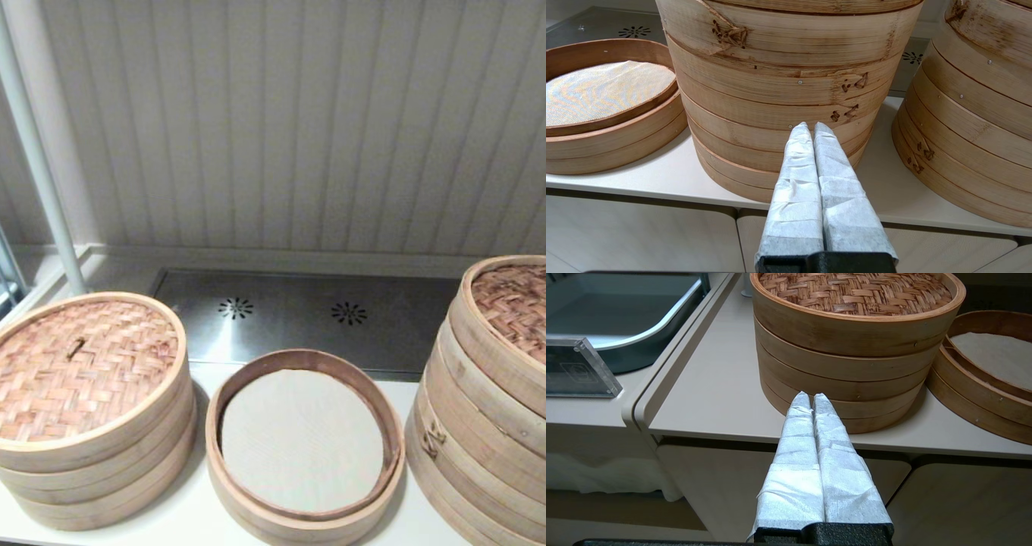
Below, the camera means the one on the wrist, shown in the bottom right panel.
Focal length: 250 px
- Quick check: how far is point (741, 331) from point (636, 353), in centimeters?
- Around 19.0 centimeters, point to point.
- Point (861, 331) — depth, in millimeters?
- Around 233 millimeters.
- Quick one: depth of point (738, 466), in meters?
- 0.391 meters from the camera.
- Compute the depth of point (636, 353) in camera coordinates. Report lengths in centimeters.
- Maybe 40.7 centimeters.
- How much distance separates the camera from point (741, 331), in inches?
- 19.2 inches from the camera.
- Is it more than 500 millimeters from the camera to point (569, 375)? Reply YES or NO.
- NO
